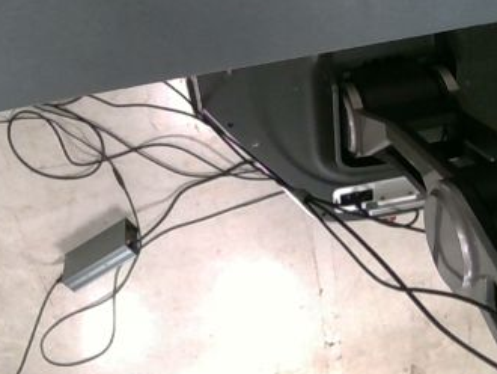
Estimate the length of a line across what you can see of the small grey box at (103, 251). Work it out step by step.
Real size ≈ 24.4 cm
Edge pixels: (63, 274), (138, 232)
Size in pixels = √((138 − 63)² + (274 − 232)²) = 86 px
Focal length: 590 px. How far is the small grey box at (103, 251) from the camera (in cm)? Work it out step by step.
Depth = focal length × real size ÷ size in pixels = 590 × 24.4 ÷ 86 = 167.4 cm
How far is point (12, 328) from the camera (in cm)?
180.2
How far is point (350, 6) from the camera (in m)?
0.271
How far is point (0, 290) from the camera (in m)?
1.708
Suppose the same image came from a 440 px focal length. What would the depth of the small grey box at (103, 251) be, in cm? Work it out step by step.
Depth = focal length × real size ÷ size in pixels = 440 × 24.4 ÷ 86 = 124.8 cm
